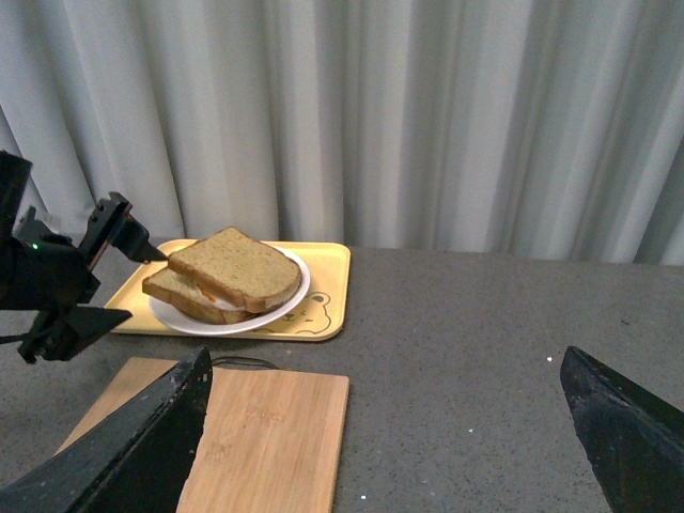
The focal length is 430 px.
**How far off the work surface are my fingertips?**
0.269 meters.

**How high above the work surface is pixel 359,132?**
0.180 meters.

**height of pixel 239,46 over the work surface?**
0.303 meters.

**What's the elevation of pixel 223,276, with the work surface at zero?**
0.074 meters.

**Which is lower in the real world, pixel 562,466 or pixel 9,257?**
Pixel 562,466.

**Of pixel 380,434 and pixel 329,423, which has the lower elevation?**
Pixel 380,434.

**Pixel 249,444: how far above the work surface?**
0.021 meters.

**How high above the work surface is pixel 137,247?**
0.138 meters.

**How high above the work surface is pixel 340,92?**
0.241 meters.

